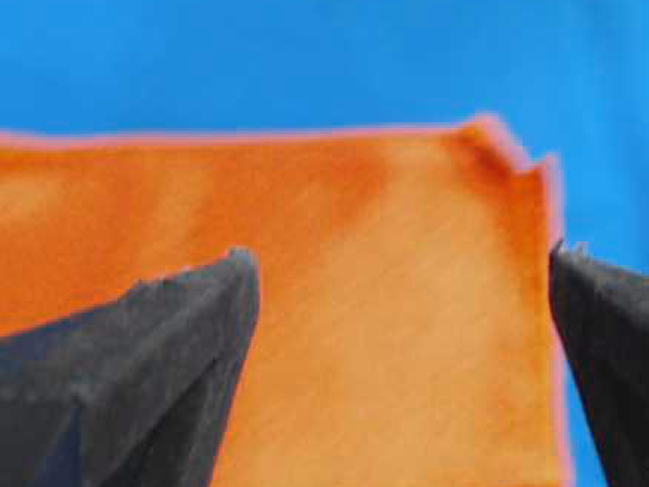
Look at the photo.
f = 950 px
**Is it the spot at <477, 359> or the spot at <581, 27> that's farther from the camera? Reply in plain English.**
That's the spot at <581, 27>.

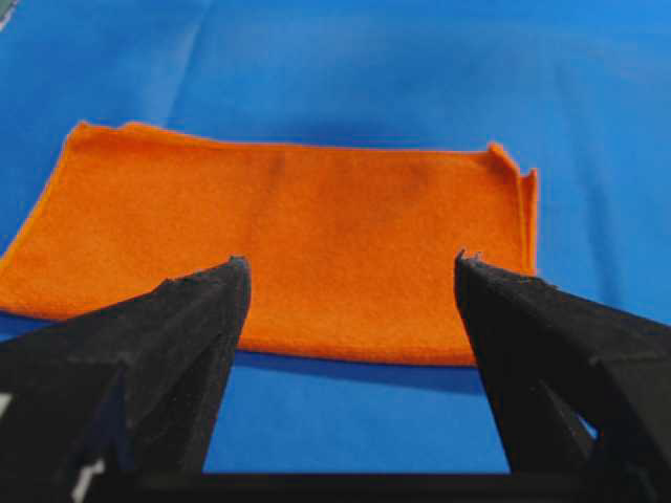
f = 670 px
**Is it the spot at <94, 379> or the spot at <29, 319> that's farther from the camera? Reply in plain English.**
That's the spot at <29, 319>.

